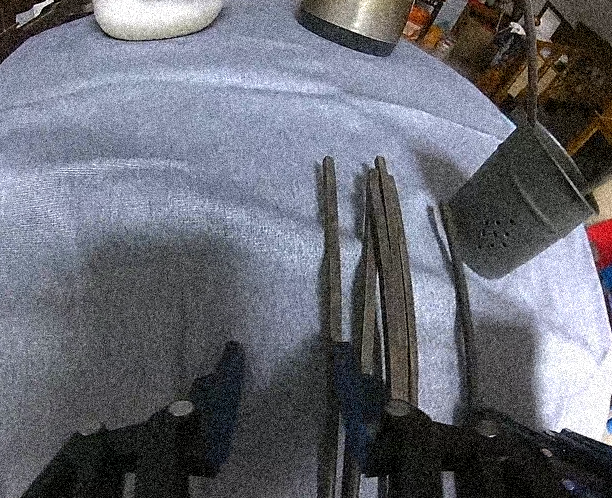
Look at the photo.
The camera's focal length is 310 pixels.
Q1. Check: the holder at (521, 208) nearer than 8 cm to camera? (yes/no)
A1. no

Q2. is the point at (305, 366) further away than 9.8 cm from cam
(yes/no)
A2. yes

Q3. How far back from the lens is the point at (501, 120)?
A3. approximately 44.3 cm

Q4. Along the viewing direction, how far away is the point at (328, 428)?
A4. approximately 11.7 cm

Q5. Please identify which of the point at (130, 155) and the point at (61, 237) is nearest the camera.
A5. the point at (61, 237)

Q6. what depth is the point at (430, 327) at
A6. approximately 16.1 cm

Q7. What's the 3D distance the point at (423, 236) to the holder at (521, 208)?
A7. approximately 7.0 cm

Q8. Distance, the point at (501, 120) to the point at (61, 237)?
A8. approximately 62.1 cm

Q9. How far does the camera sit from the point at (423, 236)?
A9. approximately 19.6 cm

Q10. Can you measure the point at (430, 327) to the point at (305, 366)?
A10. approximately 7.8 cm

